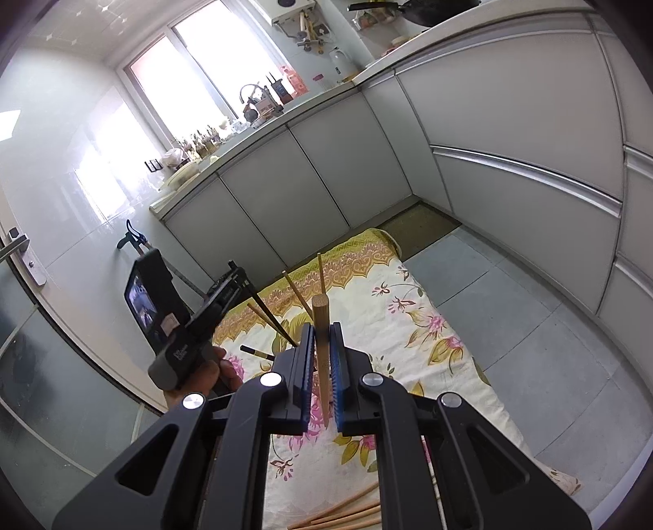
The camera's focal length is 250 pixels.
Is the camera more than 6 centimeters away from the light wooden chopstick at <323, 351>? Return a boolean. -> true
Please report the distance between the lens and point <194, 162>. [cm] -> around 123.5 centimeters
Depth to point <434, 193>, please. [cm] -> around 103.3 centimeters
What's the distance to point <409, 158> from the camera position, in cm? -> around 105.1 centimeters
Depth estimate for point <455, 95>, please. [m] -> around 0.484 meters
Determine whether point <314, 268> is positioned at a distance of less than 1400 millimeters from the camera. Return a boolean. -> true
